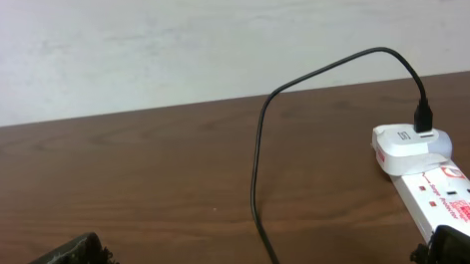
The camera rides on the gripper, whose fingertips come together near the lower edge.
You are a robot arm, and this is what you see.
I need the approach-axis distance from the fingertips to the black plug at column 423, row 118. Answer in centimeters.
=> 24.4 cm
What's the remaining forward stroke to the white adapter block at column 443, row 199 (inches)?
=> 7.0 in
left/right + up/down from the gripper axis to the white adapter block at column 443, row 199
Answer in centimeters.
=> right 16.9 cm, down 10.0 cm
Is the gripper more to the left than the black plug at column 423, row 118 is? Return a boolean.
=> true
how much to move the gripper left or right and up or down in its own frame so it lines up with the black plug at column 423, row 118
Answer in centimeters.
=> right 16.8 cm, down 4.4 cm
